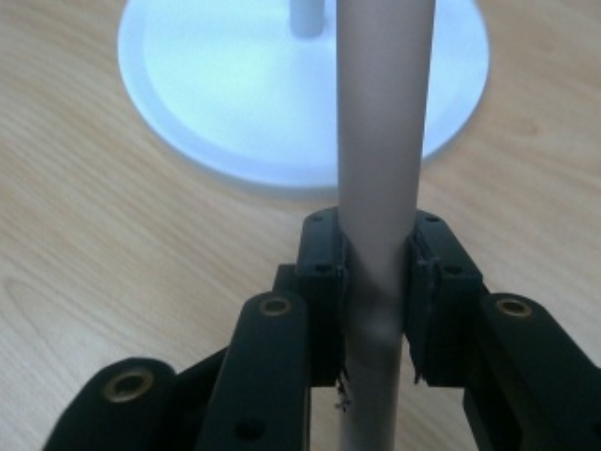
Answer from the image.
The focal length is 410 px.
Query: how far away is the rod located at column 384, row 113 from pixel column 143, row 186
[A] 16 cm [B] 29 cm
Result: A
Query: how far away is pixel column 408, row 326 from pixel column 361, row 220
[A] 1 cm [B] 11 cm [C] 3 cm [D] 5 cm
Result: C
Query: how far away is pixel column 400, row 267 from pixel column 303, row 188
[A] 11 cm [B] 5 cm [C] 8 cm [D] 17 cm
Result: A
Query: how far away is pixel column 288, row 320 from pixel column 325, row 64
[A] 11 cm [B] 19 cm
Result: B
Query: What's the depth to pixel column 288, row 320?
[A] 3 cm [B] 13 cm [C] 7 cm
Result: C
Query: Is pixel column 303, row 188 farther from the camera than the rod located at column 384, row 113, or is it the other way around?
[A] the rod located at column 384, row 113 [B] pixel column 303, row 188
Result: B
